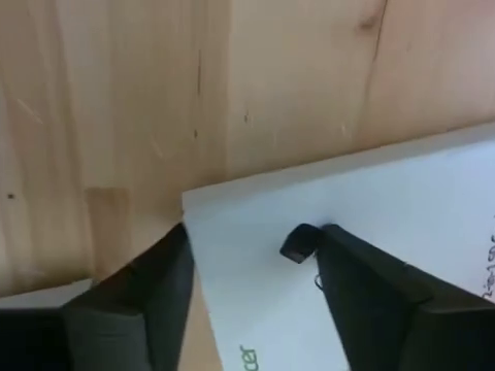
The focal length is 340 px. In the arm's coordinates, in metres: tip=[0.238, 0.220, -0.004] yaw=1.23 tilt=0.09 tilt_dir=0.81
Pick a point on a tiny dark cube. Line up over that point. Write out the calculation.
Tiny dark cube: pixel (297, 247)
Going straight down, the gripper lands at: (263, 242)
Gap right in the picture: about 0.008 m
Gap up in the picture: about 0.003 m
Picture right, in the arm's axes = (cos(yaw), sin(yaw)) = (cos(1.23), sin(1.23)) = (0.334, 0.942)
Picture up, in the arm's axes = (-sin(yaw), cos(yaw)) = (-0.942, 0.334)
Move = gap right * picture right + gap up * picture up = 0.008 * (0.334, 0.942) + 0.003 * (-0.942, 0.334) = (0.000, 0.009) m
Target = tip + move = (0.238, 0.220) + (0.000, 0.009) = (0.238, 0.229) m
Distance to move = sqrt(0.000^2 + 0.009^2) = 0.009 m
Already lined up (within 0.02 m)? 0.009 < 0.02, so yes
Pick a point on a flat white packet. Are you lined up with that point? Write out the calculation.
Flat white packet: pixel (387, 215)
Going straight down, the gripper lands at: (263, 242)
Gap right in the picture: about 0.038 m
Gap up in the picture: about 0.010 m
Picture right, in the arm's axes = (cos(yaw), sin(yaw)) = (cos(1.23), sin(1.23)) = (0.334, 0.942)
Picture up, in the arm's axes = (-sin(yaw), cos(yaw)) = (-0.942, 0.334)
Move = gap right * picture right + gap up * picture up = 0.038 * (0.334, 0.942) + 0.010 * (-0.942, 0.334) = (0.003, 0.039) m
Target = tip + move = (0.238, 0.220) + (0.003, 0.039) = (0.241, 0.259) m
Distance to move = sqrt(0.003^2 + 0.039^2) = 0.039 m
Lined up (within 0.02 m)? 0.039 >= 0.02, so no
